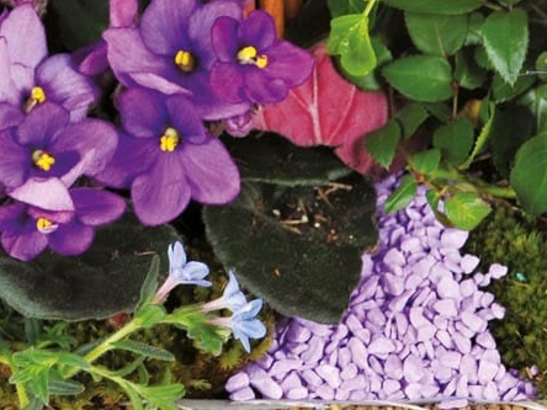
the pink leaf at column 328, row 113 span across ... 36 mm
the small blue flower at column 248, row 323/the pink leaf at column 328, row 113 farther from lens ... The pink leaf
